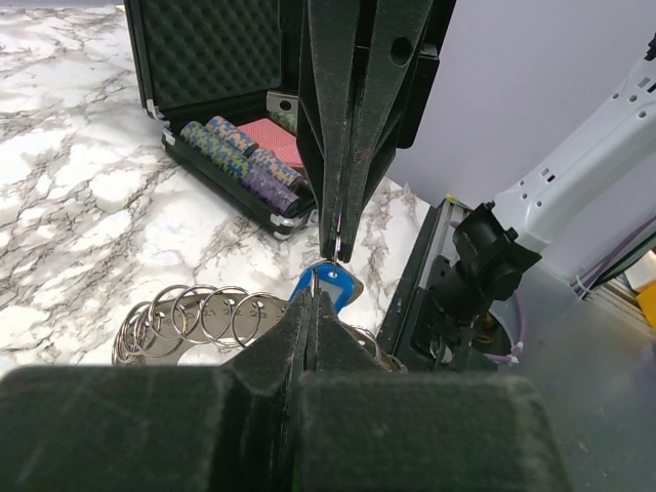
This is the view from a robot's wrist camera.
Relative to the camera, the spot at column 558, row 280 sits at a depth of seventy-three centimetres.
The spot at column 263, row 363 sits eight centimetres from the camera.
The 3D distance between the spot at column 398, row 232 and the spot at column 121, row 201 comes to thirty-eight centimetres.
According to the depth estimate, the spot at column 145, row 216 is forty-three centimetres from the camera.
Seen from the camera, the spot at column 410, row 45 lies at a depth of fourteen centimetres.
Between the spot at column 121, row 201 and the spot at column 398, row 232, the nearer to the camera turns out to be the spot at column 121, row 201.
